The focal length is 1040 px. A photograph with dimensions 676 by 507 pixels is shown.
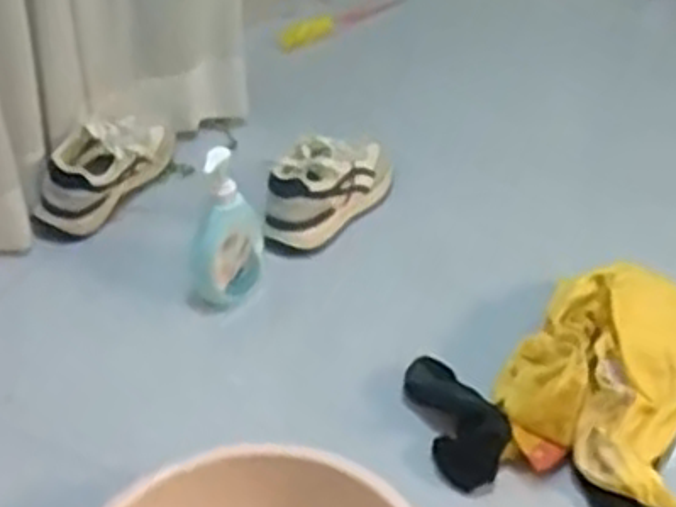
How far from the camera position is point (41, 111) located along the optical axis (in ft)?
4.72

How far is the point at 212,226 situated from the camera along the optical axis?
1.29 meters

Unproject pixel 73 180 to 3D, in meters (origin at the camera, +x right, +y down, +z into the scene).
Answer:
(-0.367, -0.101, 1.443)

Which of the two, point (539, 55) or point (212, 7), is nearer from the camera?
point (212, 7)

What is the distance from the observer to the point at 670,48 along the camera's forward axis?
2162 mm

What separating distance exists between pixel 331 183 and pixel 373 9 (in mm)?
787

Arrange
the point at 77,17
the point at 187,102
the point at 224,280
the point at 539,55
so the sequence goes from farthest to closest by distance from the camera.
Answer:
the point at 539,55 → the point at 187,102 → the point at 77,17 → the point at 224,280

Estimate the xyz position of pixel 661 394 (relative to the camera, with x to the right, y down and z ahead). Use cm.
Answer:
(35.3, 15.4, 113.7)

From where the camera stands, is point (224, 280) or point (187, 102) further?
point (187, 102)

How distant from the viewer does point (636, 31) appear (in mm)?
2200

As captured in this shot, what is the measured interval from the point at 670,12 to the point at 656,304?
3.919 ft

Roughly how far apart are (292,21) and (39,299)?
32.96 inches

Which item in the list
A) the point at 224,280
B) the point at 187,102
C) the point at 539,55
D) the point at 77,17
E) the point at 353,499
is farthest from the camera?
the point at 539,55

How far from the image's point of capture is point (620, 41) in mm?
2202

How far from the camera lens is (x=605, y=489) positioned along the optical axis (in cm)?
109.0

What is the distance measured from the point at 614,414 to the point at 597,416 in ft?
0.06

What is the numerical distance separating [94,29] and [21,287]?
15.66 inches

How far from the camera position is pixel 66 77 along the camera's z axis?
4.923 ft

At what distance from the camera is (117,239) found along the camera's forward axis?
1505 mm

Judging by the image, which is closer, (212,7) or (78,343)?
(78,343)

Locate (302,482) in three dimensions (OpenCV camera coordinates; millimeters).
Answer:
(-35, 224, 1021)

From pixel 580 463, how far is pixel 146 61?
0.91 meters

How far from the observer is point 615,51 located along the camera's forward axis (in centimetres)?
219.3
